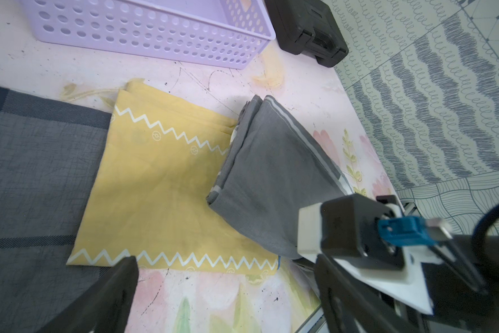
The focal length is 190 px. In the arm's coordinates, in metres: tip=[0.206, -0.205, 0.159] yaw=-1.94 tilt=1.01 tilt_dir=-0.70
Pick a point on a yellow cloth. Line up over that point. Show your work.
Yellow cloth: at (150, 217)
Spot straight below the gripper: (170, 264)
Gap right in the picture ≈ -0.027 m
Gap up in the picture ≈ 0.042 m
Picture right, in the arm's axes = (cos(yaw), sin(yaw)) = (cos(-1.94), sin(-1.94)) = (-0.361, -0.933)
Picture up, in the arm's axes = (-sin(yaw), cos(yaw)) = (0.933, -0.361)
Move = gap right · picture right + gap up · picture up = -0.027 · (-0.361, -0.933) + 0.042 · (0.933, -0.361) = (0.049, 0.010) m
New position = tip + move = (0.206, -0.205) + (0.049, 0.010) = (0.255, -0.195) m
Length of the move = √(0.049² + 0.010²) = 0.050 m
Already lined up (within 0.02 m)? 0.050 ≥ 0.02, so no
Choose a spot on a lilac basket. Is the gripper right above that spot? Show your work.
Lilac basket: at (193, 29)
Spot straight below the gripper: (170, 264)
Gap right in the picture ≈ -0.017 m (measured in the arm's xy plane; from this camera angle, the point appears right of the landing spot)
Gap up in the picture ≈ 0.270 m
Picture right, in the arm's axes = (cos(yaw), sin(yaw)) = (cos(-1.94), sin(-1.94)) = (-0.361, -0.933)
Picture up, in the arm's axes = (-sin(yaw), cos(yaw)) = (0.933, -0.361)
Move = gap right · picture right + gap up · picture up = -0.017 · (-0.361, -0.933) + 0.270 · (0.933, -0.361) = (0.258, -0.082) m
New position = tip + move = (0.206, -0.205) + (0.258, -0.082) = (0.464, -0.287) m
Length of the move = √(0.258² + (-0.082)²) = 0.271 m
Lined up (within 0.02 m)? 0.271 ≥ 0.02, so no
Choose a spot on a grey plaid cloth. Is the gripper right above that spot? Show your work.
Grey plaid cloth: at (32, 141)
Spot straight below the gripper: (170, 264)
Gap right in the picture ≈ -0.143 m
Gap up in the picture ≈ 0.099 m
Picture right, in the arm's axes = (cos(yaw), sin(yaw)) = (cos(-1.94), sin(-1.94)) = (-0.361, -0.933)
Picture up, in the arm's axes = (-sin(yaw), cos(yaw)) = (0.933, -0.361)
Move = gap right · picture right + gap up · picture up = -0.143 · (-0.361, -0.933) + 0.099 · (0.933, -0.361) = (0.144, 0.098) m
New position = tip + move = (0.206, -0.205) + (0.144, 0.098) = (0.350, -0.107) m
Length of the move = √(0.144² + 0.098²) = 0.174 m
Lined up (within 0.02 m)? 0.174 ≥ 0.02, so no
